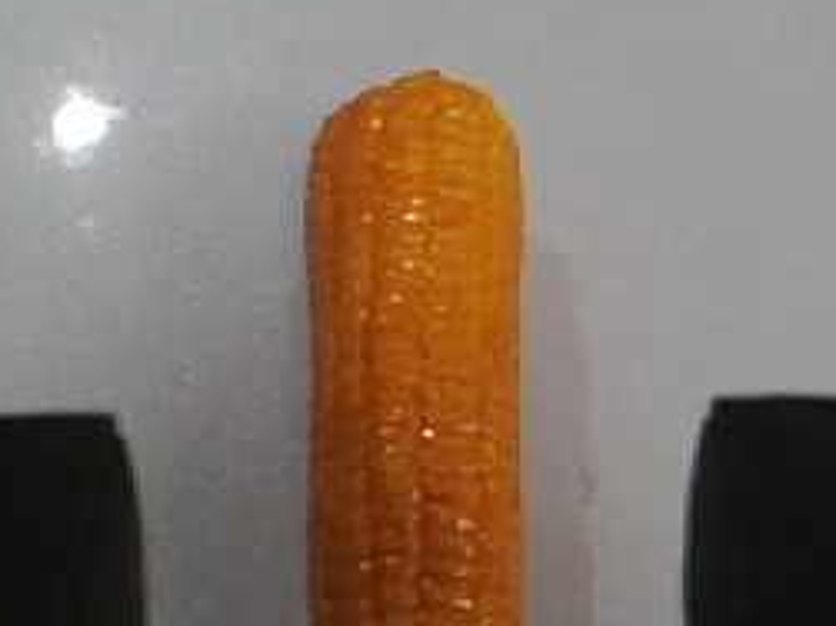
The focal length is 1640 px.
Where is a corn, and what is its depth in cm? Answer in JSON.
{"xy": [411, 201], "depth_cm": 31.4}
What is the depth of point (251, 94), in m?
0.380
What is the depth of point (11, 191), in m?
0.371
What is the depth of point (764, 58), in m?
0.377
